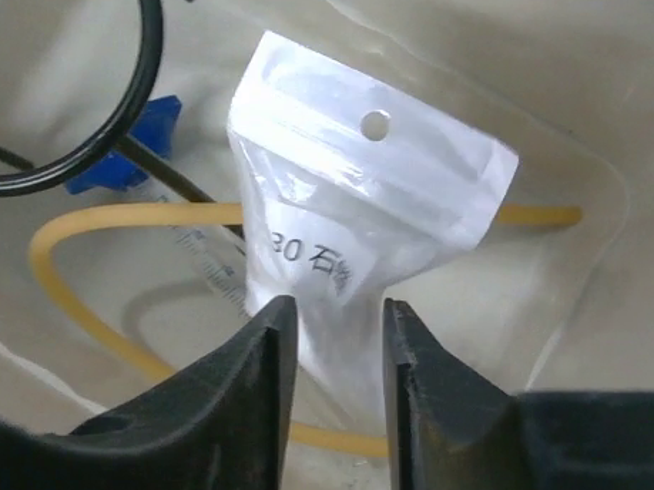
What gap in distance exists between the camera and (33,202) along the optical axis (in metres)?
0.288

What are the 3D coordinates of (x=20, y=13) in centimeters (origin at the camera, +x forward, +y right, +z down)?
(25.2, -12.2, -9.3)

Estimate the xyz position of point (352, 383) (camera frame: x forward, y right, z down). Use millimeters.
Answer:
(158, 7, 35)

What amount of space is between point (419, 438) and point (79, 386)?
0.782 feet

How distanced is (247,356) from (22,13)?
21.1cm

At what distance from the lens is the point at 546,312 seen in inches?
10.62

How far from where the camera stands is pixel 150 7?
0.497ft

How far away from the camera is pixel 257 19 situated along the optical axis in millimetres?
274

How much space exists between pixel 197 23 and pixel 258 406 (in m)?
0.216

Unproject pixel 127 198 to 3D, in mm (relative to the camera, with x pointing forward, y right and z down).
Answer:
(269, -85, -20)

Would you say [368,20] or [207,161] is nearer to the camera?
[368,20]

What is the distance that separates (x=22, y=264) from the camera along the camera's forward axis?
28.8 centimetres

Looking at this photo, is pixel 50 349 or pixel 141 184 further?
pixel 50 349

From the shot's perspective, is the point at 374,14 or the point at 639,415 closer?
the point at 639,415

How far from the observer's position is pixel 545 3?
15.1cm

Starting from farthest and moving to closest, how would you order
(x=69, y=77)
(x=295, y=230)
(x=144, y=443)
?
(x=69, y=77) > (x=295, y=230) > (x=144, y=443)

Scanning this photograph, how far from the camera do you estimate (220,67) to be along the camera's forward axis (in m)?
0.281

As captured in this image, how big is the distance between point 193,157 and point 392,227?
0.163 meters

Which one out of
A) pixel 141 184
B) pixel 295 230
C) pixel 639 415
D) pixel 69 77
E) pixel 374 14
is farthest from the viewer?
pixel 69 77

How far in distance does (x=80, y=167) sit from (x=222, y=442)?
9.5 centimetres

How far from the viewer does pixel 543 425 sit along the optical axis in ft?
0.124

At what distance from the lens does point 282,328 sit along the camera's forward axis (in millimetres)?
132
